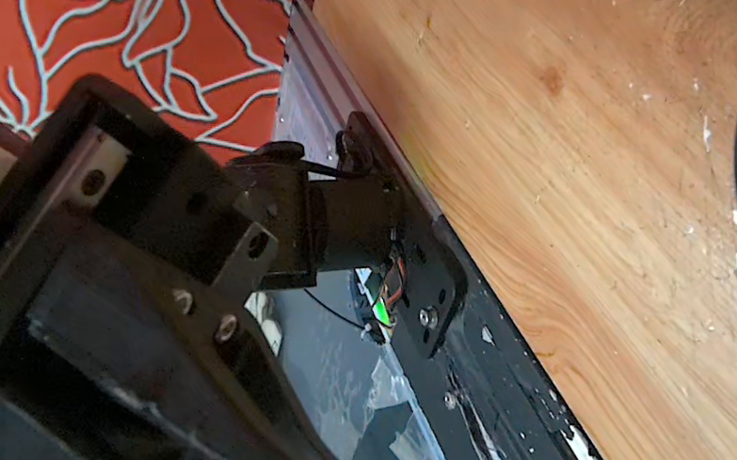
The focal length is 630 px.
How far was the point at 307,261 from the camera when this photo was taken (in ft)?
1.385

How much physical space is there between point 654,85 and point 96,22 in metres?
0.549

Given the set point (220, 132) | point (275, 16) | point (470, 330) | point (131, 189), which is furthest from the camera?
point (220, 132)

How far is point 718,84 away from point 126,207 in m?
0.215

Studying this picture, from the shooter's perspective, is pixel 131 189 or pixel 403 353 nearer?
pixel 131 189

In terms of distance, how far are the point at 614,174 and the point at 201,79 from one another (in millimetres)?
525

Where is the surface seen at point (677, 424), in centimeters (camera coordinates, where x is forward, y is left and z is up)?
(26.4, -12.6, -7.4)

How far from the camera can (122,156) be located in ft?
0.455

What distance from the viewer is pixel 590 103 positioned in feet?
0.981

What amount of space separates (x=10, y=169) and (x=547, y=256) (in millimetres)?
266

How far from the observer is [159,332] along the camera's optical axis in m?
0.113

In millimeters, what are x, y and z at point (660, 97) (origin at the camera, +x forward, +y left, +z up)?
(263, -121, 52)

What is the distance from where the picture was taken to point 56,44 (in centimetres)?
62.3

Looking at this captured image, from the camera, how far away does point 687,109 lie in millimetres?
252

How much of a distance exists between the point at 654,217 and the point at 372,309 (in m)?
0.292

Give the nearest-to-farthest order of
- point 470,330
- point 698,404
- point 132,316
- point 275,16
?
point 132,316 < point 698,404 < point 470,330 < point 275,16

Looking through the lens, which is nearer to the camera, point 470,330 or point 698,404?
point 698,404

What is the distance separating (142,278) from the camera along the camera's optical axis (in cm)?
11.6

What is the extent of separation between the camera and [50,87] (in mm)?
648

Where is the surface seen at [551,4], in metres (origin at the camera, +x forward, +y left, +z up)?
(0.318, -0.093, 0.108)

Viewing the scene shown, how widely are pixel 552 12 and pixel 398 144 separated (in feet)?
0.593

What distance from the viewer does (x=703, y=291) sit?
25.0 cm

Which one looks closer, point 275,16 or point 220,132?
point 275,16
